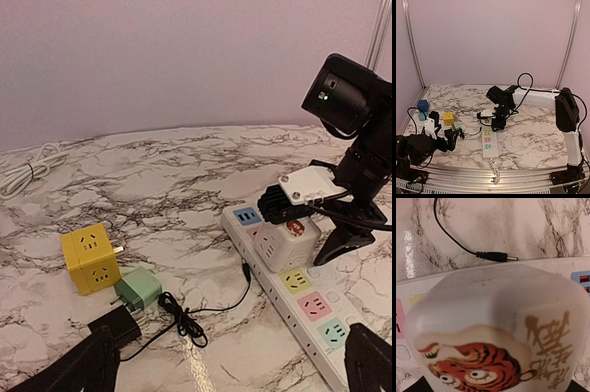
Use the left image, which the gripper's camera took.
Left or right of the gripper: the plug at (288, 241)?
right

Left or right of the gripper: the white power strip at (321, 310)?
right

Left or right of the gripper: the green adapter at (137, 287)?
left

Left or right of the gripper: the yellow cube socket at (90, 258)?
left

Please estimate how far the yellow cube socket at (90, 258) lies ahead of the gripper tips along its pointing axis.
6 in

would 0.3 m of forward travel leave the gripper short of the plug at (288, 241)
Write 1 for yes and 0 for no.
0

